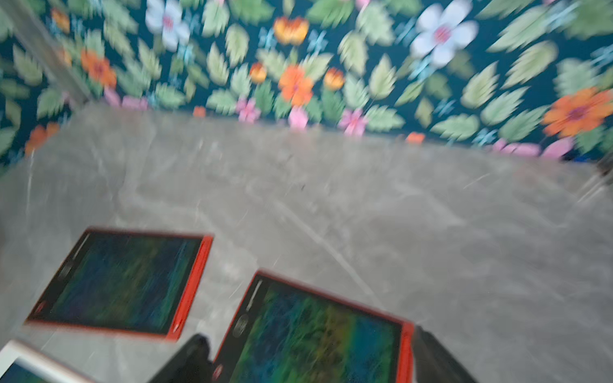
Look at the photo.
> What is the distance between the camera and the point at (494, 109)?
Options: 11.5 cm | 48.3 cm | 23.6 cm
48.3 cm
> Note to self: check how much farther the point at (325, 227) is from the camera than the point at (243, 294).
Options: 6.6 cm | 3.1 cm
6.6 cm
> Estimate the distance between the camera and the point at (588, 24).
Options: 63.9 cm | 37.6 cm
37.6 cm
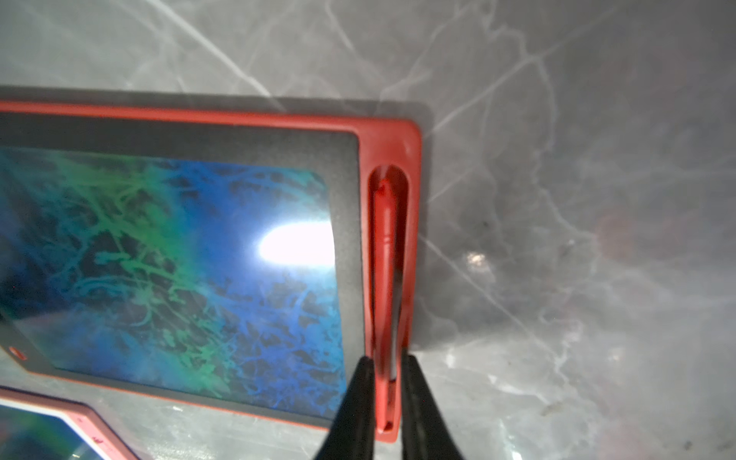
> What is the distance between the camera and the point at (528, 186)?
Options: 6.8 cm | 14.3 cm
6.8 cm
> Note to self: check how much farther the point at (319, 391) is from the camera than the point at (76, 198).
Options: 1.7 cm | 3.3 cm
3.3 cm
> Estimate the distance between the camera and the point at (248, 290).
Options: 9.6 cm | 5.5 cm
9.6 cm
